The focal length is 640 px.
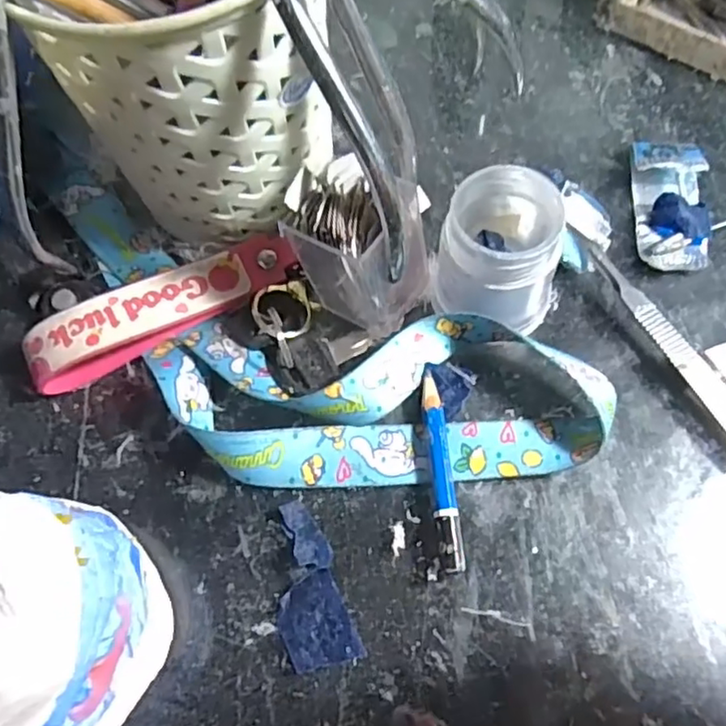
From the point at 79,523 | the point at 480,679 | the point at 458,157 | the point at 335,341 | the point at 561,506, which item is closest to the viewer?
the point at 79,523

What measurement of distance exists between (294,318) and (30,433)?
10.5 cm

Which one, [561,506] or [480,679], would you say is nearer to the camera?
[480,679]

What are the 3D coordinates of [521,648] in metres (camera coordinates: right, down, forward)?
(0.049, 0.088, 0.197)

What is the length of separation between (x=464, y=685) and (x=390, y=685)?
0.022m

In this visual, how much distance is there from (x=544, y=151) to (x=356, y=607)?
20.1 centimetres

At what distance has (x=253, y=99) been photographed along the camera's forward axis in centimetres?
19.4

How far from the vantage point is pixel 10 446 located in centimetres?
23.2

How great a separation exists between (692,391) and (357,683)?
147 millimetres

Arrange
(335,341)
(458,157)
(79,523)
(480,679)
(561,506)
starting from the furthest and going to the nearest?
1. (458,157)
2. (335,341)
3. (561,506)
4. (480,679)
5. (79,523)

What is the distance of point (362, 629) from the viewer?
20.0 centimetres

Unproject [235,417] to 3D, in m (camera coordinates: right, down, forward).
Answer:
(-0.046, 0.020, 0.233)

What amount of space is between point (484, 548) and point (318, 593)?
0.056 m

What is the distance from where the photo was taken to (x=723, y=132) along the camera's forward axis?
275 millimetres

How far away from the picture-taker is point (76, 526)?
0.169 metres

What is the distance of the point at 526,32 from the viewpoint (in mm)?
307

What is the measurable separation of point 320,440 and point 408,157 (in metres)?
0.099

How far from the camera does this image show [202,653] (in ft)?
0.655

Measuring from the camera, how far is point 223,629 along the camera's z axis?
0.202m

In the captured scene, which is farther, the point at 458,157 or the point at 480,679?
the point at 458,157

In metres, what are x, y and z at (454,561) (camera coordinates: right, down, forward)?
(0.029, 0.062, 0.201)

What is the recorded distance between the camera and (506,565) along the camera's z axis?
0.207m

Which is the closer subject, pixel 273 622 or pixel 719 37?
pixel 273 622
